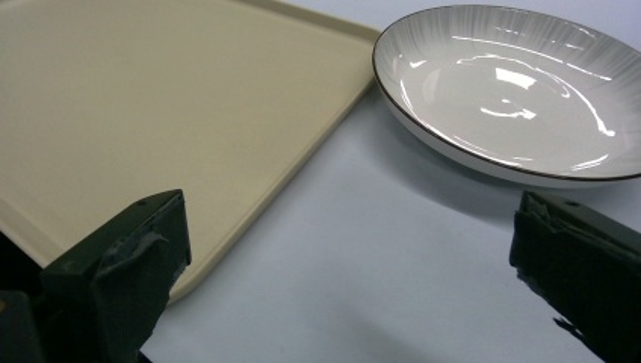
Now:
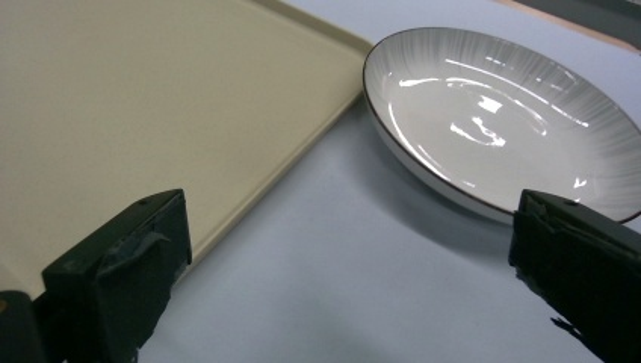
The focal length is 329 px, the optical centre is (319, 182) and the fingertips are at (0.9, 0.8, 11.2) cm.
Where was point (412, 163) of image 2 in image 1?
[430, 138]
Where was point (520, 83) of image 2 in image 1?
[538, 50]
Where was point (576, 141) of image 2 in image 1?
[603, 99]
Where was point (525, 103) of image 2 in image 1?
[545, 69]
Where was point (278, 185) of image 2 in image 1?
[301, 172]
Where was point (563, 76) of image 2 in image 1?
[583, 35]
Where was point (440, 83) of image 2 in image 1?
[453, 60]
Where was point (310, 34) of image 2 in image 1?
[319, 30]
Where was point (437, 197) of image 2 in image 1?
[460, 168]
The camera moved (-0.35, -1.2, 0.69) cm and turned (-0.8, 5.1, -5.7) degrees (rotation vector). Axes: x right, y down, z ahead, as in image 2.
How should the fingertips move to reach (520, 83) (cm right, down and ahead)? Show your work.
In image 1: (538, 50)
Lens distortion: small, but there's too little parallax to triangulate reliably
Estimated depth ≈ 26.2 cm
Right of the camera ≈ 16.2 cm
Down from the camera ≈ -7.9 cm
Offset = (right, down, depth) - fingertips = (16.2, -7.9, 26.2) - (0.9, 0.8, 11.2) = (15.3, -8.7, 15.0) cm
Would closing now pinch that exact spot? no
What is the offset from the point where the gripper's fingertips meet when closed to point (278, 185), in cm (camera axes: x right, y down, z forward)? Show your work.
In image 1: (301, 172)
Lens distortion: small
Corrected for the turn = (301, 172) rotated by (0.8, -5.1, 5.7) degrees = (273, 164)
Disparity in y = 164 - 185 = -21 px
Pixels from centre = 164 - 182 = -18 px
Depth = (focal length * move down - pixels from centre * move ahead) / disparity = (329 * (-1.2) - (-18) * 0.69) / (-21) = (-394.8 - (-12.42)) / (-21) = -382.38 / (-21) = 18.2 cm
Right of the camera = (x - centre x) * depth / focal length = (278 - 319) * 18.2 / 329 = -2.3 cm
Down from the camera = (y - centre y) * depth / focal length = (185 - 182) * 18.2 / 329 = 0.2 cm
Offset = (right, down, depth) - fingertips = (-2.3, 0.2, 18.2) - (0.9, 0.8, 11.2) = (-3.2, -0.6, 7.0) cm
Would closing now pinch that exact spot? no
